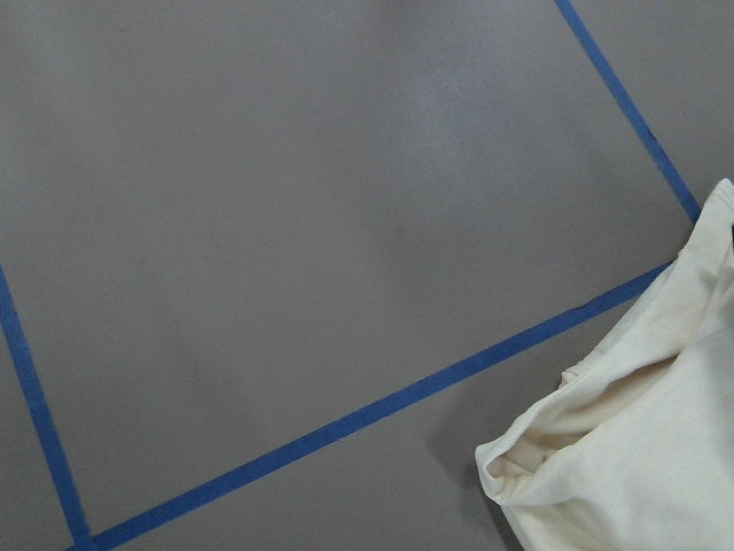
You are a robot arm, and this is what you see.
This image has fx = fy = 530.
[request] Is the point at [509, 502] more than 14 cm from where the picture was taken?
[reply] Yes.
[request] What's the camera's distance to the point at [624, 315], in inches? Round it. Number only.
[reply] 13
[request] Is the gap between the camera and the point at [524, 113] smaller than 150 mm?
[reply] No.
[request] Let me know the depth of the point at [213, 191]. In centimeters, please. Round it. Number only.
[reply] 32
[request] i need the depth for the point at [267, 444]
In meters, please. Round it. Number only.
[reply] 0.29
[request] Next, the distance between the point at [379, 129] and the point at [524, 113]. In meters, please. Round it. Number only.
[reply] 0.09
